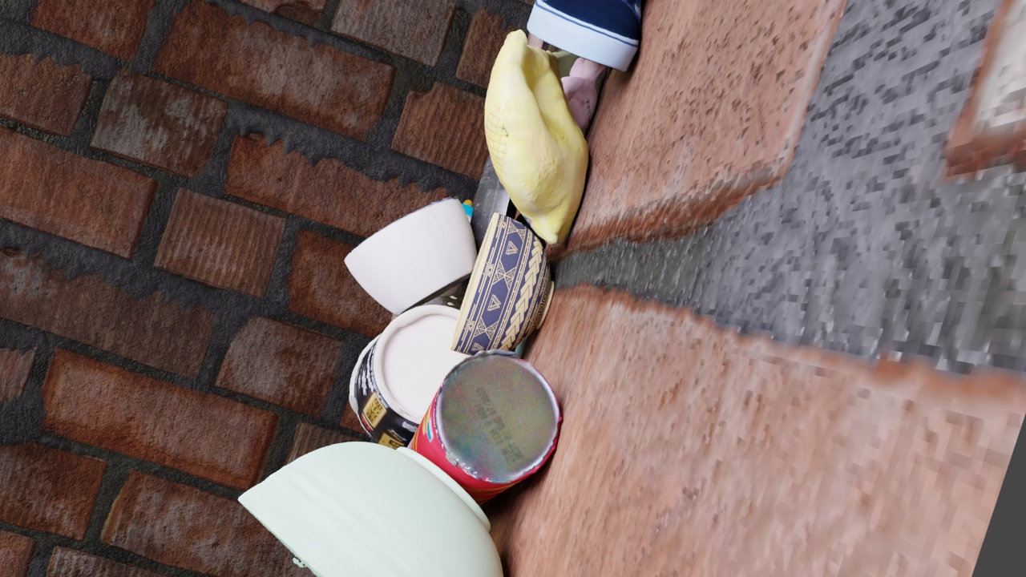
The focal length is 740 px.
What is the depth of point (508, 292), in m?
0.544
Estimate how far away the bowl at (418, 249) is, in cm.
64.8
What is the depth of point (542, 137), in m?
0.528
